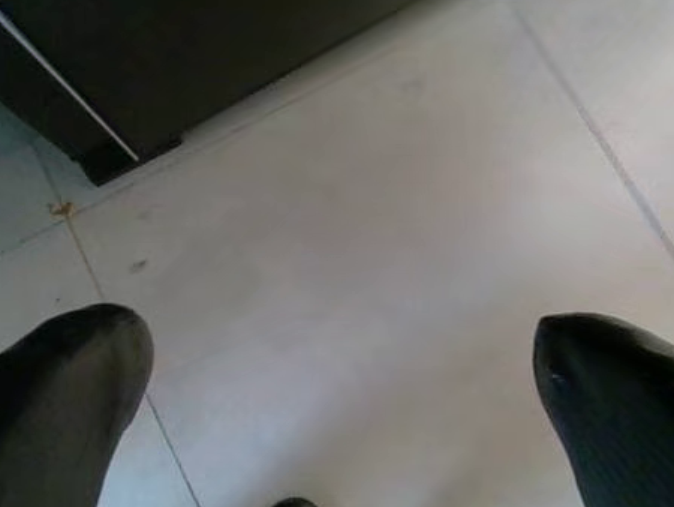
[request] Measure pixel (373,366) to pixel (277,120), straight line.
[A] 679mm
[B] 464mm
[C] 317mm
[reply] C
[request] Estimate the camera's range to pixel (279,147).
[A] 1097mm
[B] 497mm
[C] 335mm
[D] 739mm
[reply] D
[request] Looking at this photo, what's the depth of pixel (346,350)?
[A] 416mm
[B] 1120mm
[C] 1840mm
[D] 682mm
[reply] D
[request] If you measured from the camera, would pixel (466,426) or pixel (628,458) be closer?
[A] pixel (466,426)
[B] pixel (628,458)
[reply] B
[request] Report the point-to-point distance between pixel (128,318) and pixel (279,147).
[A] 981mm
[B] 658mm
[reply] B
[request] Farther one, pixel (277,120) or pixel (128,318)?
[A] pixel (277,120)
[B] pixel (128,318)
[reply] A
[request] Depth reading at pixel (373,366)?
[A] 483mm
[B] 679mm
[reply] B
